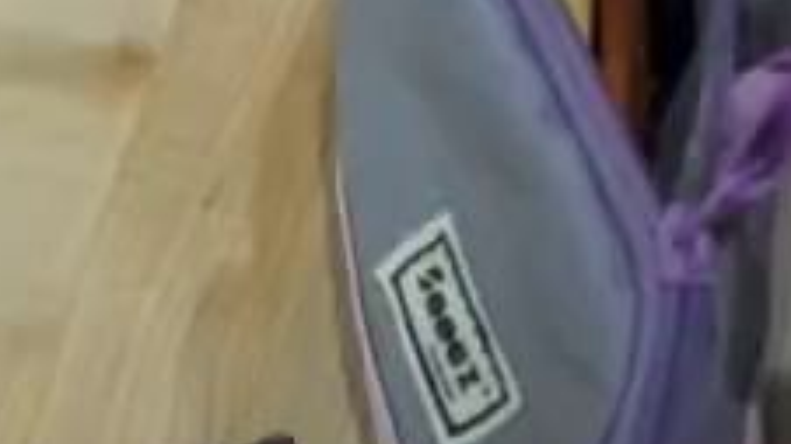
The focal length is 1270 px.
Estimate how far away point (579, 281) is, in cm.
20.2
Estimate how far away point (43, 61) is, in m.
0.313
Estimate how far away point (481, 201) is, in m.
0.218
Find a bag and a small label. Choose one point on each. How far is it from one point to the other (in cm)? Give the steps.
Bag: pixel (561, 256), depth ≈ 20.4 cm
Small label: pixel (460, 365), depth ≈ 22.8 cm
Difference across the image ≈ 2.1 cm
Depth difference = 22.8 - 20.4 = 2.4 cm
Total distance = √(difference across the image² + depth difference²) = √(2.1² + 2.4²) = 3.2 cm
